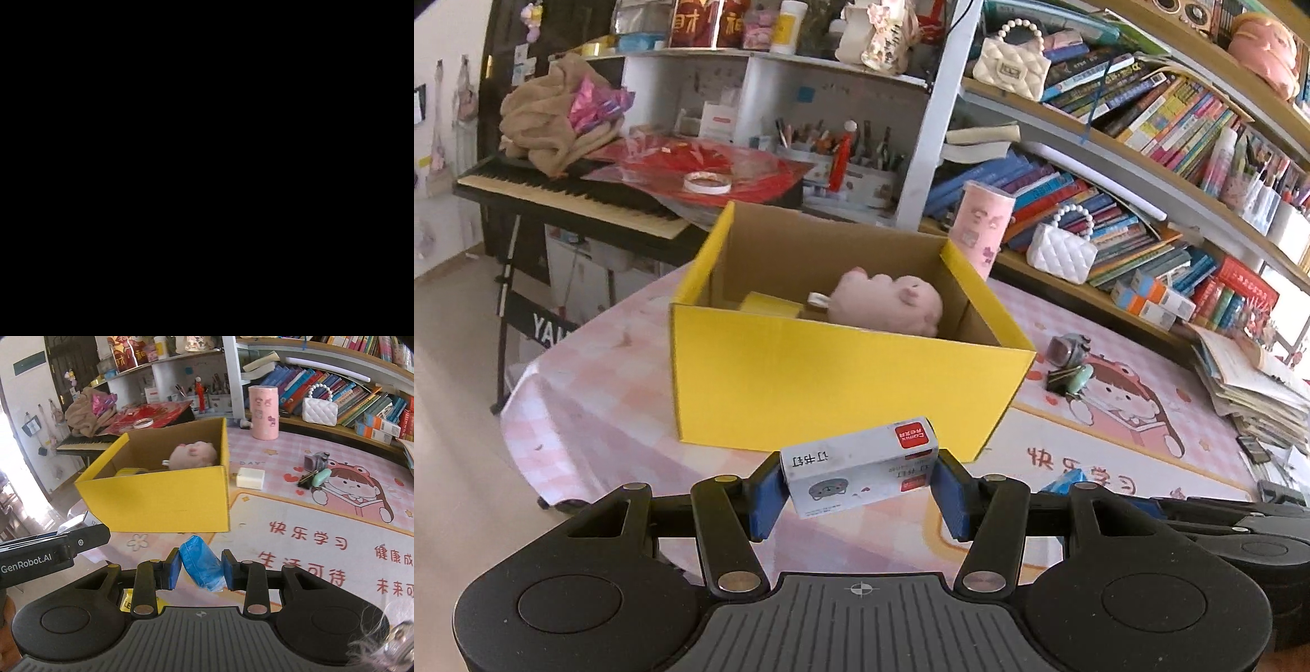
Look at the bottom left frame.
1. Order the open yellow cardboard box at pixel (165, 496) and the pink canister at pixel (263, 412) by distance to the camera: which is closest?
The open yellow cardboard box.
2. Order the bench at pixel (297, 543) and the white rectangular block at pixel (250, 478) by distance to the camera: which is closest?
The bench.
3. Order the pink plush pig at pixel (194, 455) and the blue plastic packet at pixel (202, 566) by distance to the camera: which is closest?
The blue plastic packet.
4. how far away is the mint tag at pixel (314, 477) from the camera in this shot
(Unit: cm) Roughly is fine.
Around 34 cm.
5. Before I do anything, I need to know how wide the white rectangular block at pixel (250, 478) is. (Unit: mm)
Around 55 mm.
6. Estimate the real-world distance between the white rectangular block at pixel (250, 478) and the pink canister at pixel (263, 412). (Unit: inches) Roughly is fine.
Around 10 in.
